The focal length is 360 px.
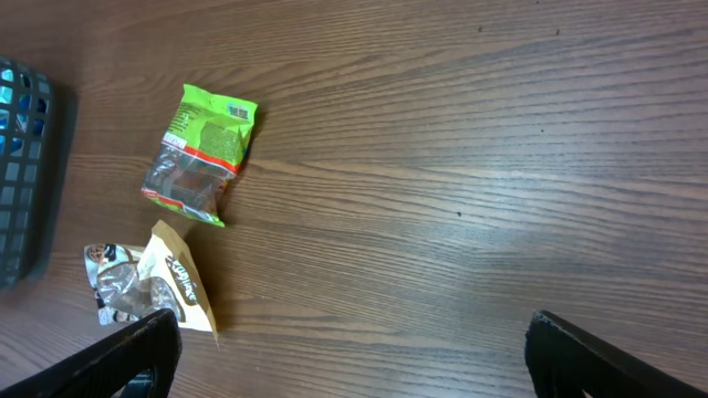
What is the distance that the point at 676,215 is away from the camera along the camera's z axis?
277 millimetres

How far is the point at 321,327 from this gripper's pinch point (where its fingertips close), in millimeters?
316

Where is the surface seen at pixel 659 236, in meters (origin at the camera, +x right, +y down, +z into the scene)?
(0.244, 0.031, 0.280)

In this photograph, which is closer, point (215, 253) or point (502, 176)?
point (502, 176)

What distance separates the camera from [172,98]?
0.511 meters

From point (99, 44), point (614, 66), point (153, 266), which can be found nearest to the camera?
point (614, 66)

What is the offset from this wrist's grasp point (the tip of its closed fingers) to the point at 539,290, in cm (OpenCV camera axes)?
(16.4, 4.6, 21.6)

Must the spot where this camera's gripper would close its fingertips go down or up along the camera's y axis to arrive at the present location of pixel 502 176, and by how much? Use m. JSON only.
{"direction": "up", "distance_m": 0.054}

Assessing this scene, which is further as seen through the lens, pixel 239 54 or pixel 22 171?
pixel 22 171

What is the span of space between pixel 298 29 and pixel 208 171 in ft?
0.672

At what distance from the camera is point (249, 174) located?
1.458ft

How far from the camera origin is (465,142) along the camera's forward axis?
345mm

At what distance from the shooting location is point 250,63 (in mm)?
458

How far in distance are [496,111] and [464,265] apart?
14.8 cm

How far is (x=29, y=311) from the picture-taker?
60.9 centimetres

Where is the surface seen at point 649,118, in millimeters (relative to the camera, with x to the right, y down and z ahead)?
(243, -64, 288)

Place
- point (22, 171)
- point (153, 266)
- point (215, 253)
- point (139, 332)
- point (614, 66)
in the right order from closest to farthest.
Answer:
point (139, 332)
point (614, 66)
point (153, 266)
point (215, 253)
point (22, 171)

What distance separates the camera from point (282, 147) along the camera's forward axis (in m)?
0.428

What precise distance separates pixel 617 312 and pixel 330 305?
0.260m

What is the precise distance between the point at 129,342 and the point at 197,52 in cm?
51.1

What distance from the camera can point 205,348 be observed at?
0.453 meters

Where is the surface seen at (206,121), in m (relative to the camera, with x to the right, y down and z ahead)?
(-0.179, -0.095, 0.444)

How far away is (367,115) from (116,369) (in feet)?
1.134

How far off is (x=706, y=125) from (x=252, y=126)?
16.69 inches

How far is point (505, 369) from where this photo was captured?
316mm

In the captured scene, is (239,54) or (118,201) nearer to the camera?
(239,54)

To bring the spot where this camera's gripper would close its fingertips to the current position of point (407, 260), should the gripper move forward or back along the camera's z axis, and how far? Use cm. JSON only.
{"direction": "forward", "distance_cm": 26.3}
